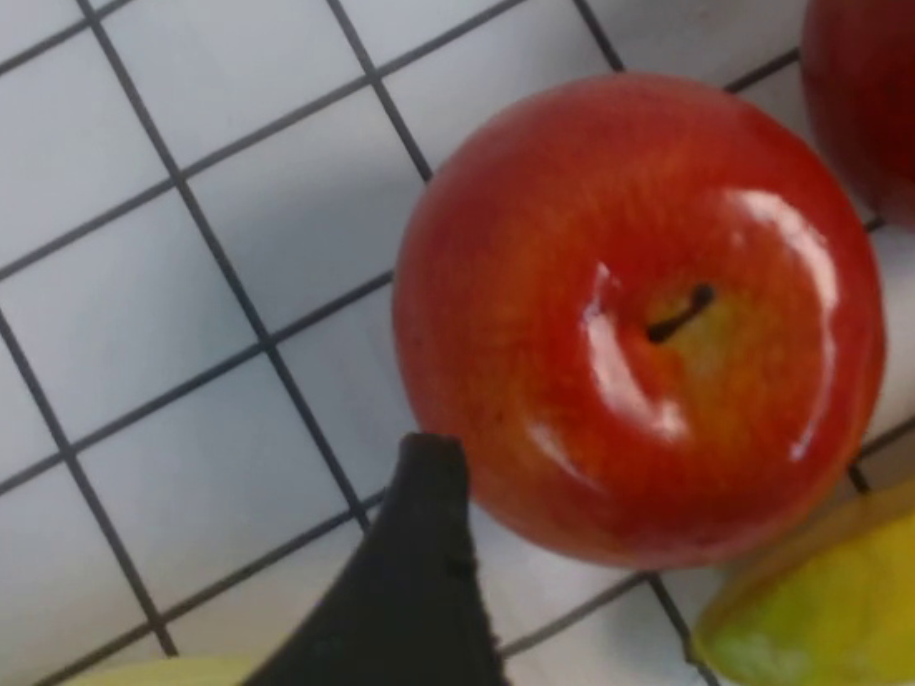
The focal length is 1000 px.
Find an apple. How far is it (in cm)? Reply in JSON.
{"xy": [636, 308], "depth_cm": 14.5}
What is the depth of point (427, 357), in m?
0.156
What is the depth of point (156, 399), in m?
0.215
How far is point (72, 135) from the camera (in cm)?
22.1
